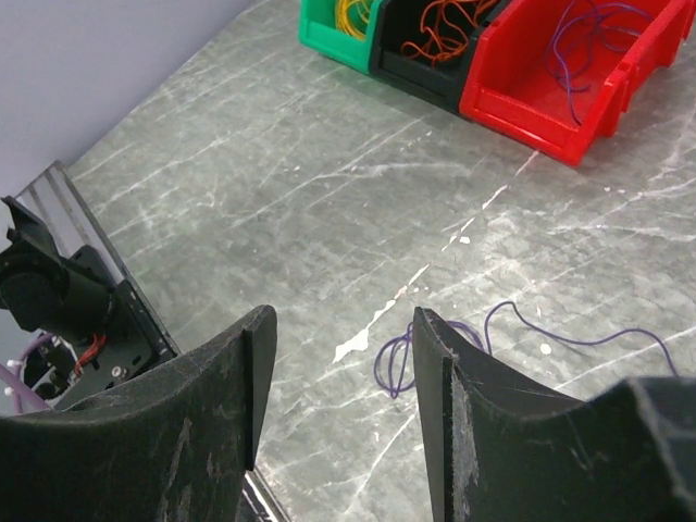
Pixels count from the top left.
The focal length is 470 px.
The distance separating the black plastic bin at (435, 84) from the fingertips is 35.7 cm.
